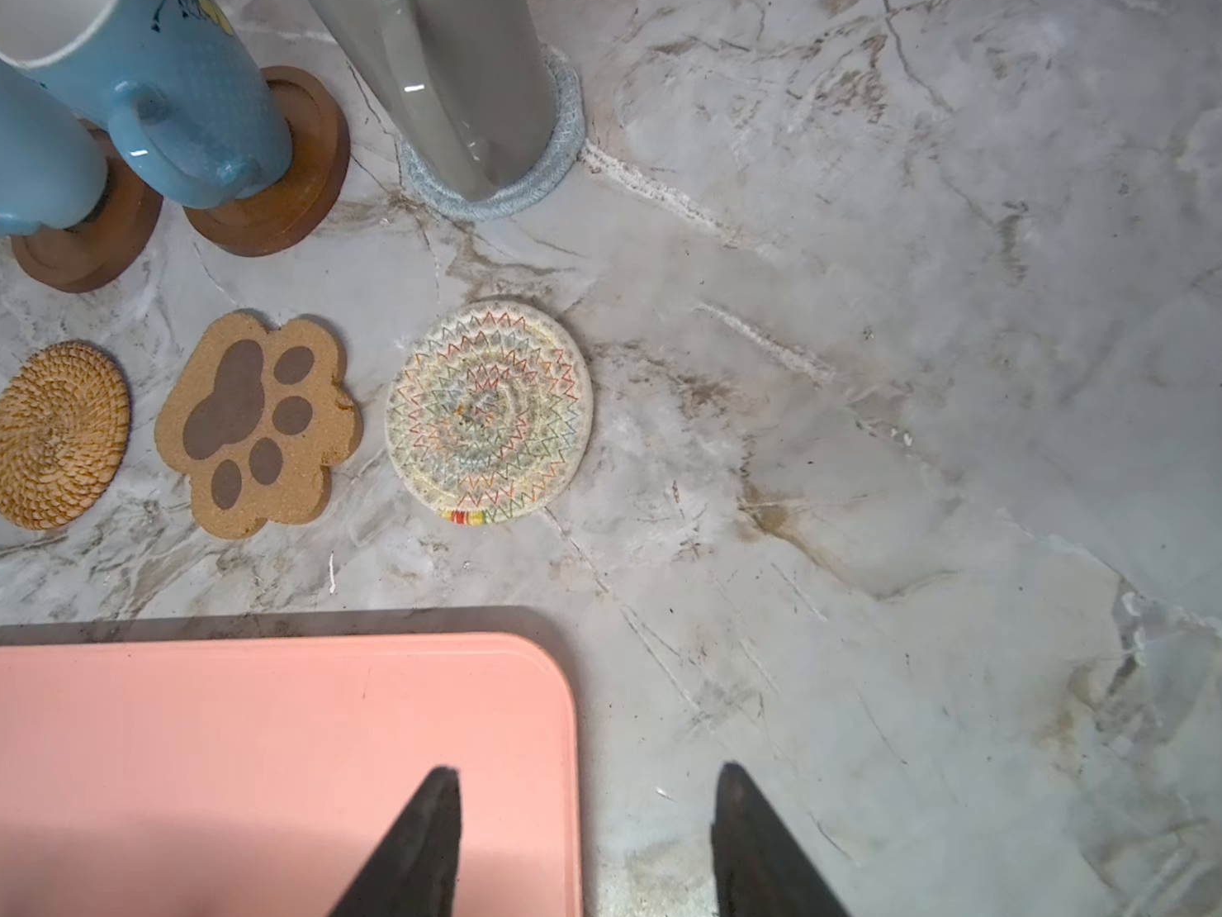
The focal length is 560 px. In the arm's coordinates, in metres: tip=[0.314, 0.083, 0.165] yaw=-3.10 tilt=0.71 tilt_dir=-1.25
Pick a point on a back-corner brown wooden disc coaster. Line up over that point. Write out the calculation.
Back-corner brown wooden disc coaster: at (102, 246)
Where the gripper would land: (669, 685)
Error right in the picture ~ -0.338 m
Error up in the picture ~ 0.228 m
Picture right, in the arm's axes = (cos(yaw), sin(yaw)) = (cos(-3.10), sin(-3.10)) = (-0.999, -0.042)
Picture up, in the arm's axes = (-sin(yaw), cos(yaw)) = (0.042, -0.999)
Move = error right * picture right + error up * picture up = -0.338 * (-0.999, -0.042) + 0.228 * (0.042, -0.999) = (0.347, -0.214) m
New position = tip + move = (0.314, 0.083) + (0.347, -0.214) = (0.661, -0.131) m
Distance to move = sqrt(0.347**2 + (-0.214)**2) = 0.408 m
Lined up before the move (within 0.02 m)? 0.408 >= 0.02, so no
